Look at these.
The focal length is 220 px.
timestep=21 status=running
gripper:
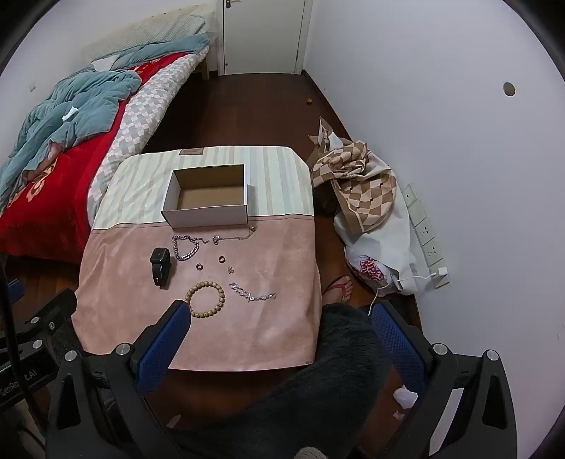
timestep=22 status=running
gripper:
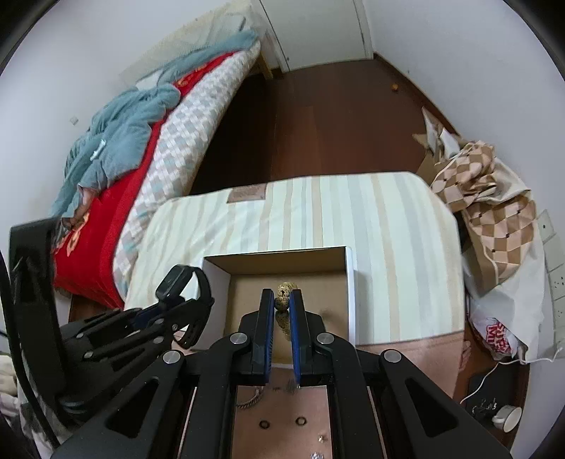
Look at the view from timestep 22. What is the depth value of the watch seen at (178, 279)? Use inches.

7 inches

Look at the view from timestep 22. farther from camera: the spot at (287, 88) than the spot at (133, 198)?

yes

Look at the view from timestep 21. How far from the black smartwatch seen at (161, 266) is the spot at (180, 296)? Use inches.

3 inches

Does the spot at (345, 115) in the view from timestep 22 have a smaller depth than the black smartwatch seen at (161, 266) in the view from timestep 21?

no

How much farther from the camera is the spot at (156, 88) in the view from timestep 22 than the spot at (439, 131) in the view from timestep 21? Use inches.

5 inches

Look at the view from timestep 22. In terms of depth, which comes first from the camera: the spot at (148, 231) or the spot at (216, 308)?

the spot at (216, 308)

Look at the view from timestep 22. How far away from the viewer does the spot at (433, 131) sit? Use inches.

22 inches

